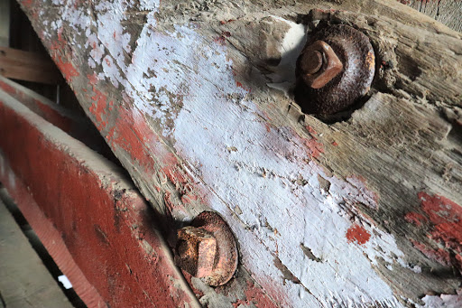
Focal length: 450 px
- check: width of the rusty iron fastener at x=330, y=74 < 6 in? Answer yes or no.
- Yes.
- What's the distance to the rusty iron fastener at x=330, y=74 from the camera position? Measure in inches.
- About 12.9 in.
